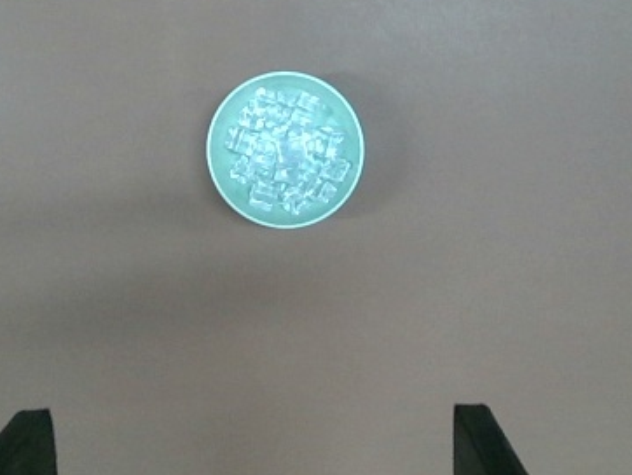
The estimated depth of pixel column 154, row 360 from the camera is 67.9 centimeters.
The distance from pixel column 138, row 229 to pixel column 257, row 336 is 15.5 centimeters.
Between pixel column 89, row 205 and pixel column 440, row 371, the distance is 37.5 centimeters.
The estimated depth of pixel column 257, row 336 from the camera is 67.0 centimeters.
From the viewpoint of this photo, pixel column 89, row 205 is 64.4 centimeters away.
